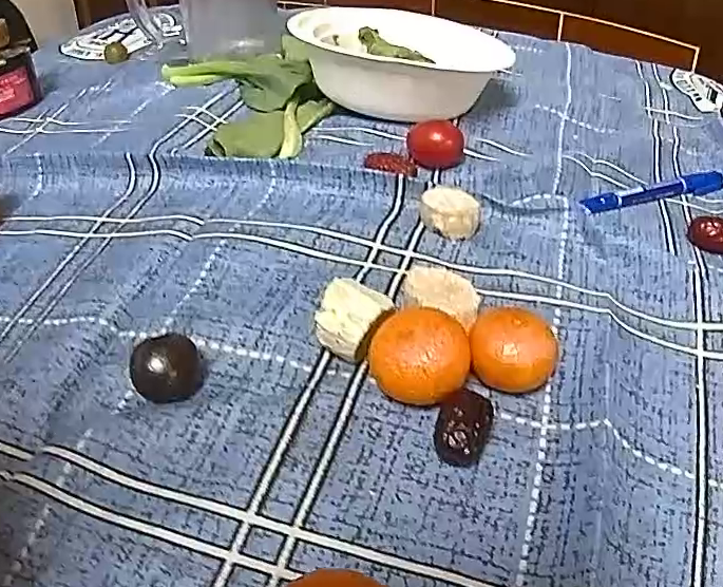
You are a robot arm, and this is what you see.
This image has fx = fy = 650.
| point (721, 249) camera depth | 321 mm. |
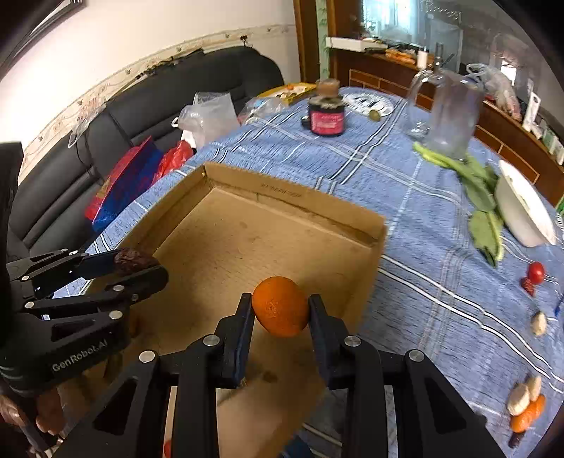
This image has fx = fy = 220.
| point (127, 90) camera depth | 633 mm. |
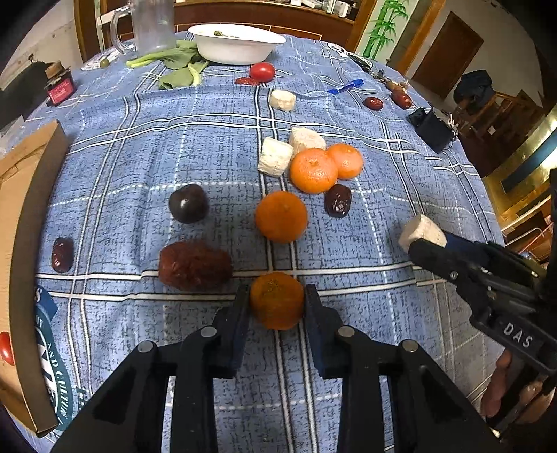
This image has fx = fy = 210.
| point (246, 286) camera depth | 112 mm. |
